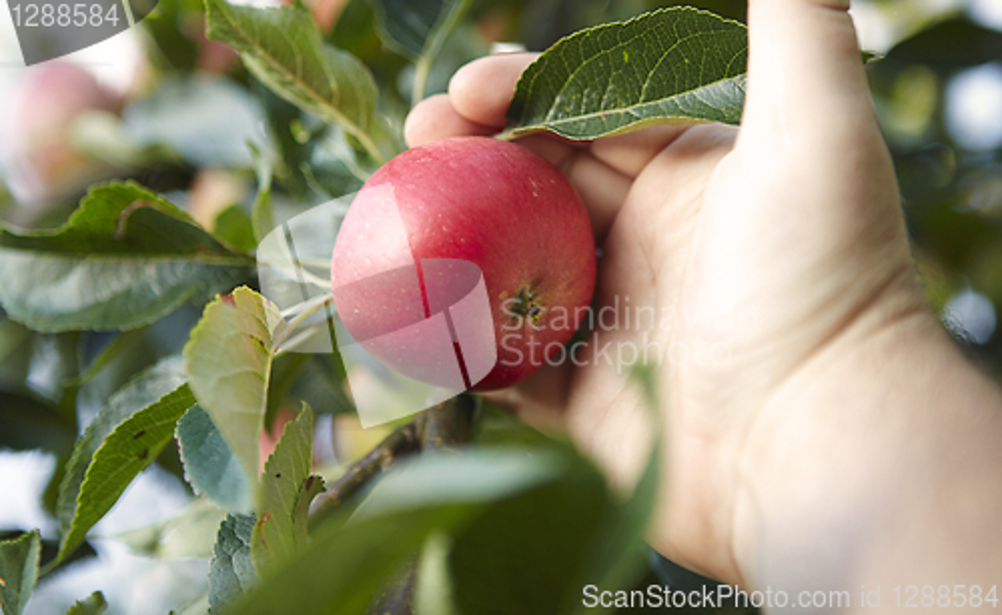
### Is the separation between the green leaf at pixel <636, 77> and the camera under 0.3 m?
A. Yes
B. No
A. Yes

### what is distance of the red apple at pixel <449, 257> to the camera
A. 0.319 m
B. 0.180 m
B. 0.180 m

